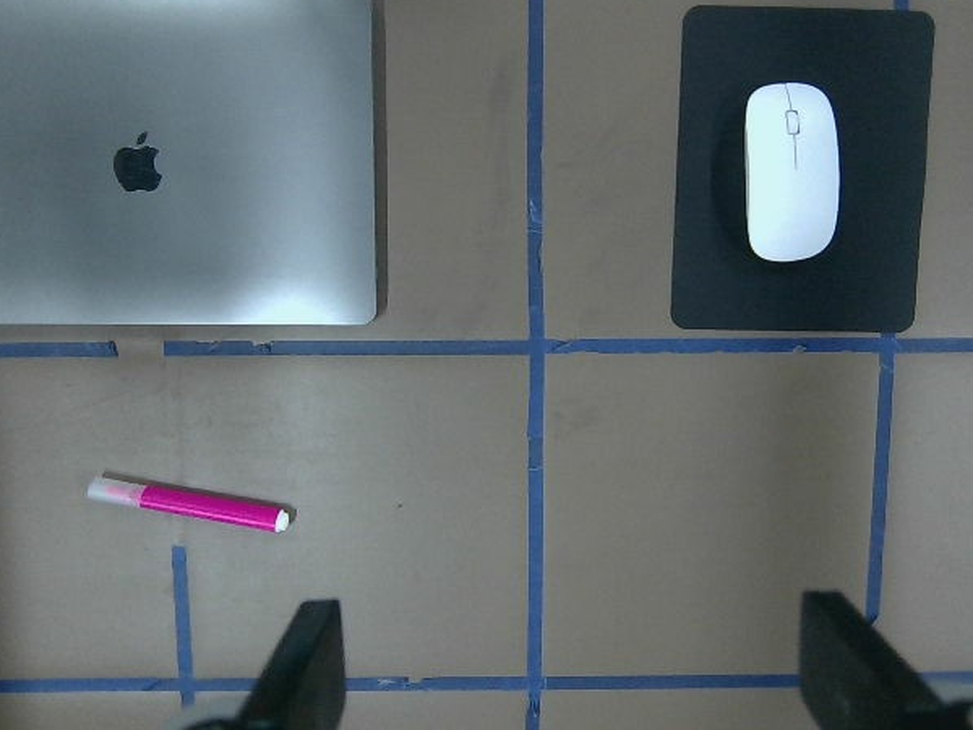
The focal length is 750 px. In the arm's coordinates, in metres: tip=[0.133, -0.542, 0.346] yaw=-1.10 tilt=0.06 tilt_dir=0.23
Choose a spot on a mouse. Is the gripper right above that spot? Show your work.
Mouse: at (790, 120)
Where the gripper would land: (526, 408)
Offset right in the image ≈ 0.165 m
Offset up in the image ≈ 0.179 m
Image right, in the arm's axes = (cos(yaw), sin(yaw)) = (cos(-1.10), sin(-1.10)) = (0.454, -0.891)
Image up, in the arm's axes = (-sin(yaw), cos(yaw)) = (0.891, 0.454)
Move = offset right × image right + offset up × image up = 0.165 × (0.454, -0.891) + 0.179 × (0.891, 0.454) = (0.234, -0.066) m
New position = tip + move = (0.133, -0.542) + (0.234, -0.066) = (0.367, -0.608) m
Length of the move = √(0.234² + (-0.066)²) = 0.243 m
Lined up (within 0.02 m)? 0.243 ≥ 0.02, so no
